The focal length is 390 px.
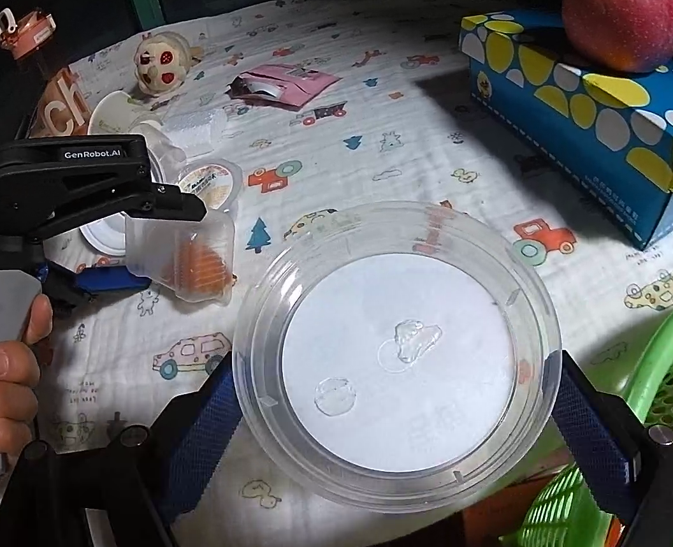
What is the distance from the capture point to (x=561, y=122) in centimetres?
21.4

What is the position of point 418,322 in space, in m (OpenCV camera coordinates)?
(0.026, 0.016, 0.124)

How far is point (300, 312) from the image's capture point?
0.132 meters

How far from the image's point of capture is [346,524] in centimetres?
14.6

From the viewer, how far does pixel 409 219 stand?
0.142 m

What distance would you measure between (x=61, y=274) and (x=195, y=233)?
0.317 feet

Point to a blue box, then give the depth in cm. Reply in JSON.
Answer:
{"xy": [612, 121], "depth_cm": 16.4}

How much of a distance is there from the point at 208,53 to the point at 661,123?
617 millimetres

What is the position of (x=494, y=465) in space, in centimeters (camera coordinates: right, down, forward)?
(4.5, 5.8, 10.0)

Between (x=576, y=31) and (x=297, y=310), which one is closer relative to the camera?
(x=297, y=310)

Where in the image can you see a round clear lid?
[395,357]

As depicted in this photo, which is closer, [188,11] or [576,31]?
[576,31]

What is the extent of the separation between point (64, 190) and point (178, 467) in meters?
0.133

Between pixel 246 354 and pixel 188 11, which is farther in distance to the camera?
pixel 188 11

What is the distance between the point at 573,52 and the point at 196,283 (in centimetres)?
28.5

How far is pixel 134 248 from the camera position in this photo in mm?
233

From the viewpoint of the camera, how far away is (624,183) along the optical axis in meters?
0.181

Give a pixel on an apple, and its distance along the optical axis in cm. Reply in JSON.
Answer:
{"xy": [622, 11], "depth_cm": 13.5}

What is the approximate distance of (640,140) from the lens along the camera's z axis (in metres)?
0.150

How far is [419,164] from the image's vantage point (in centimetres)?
28.0
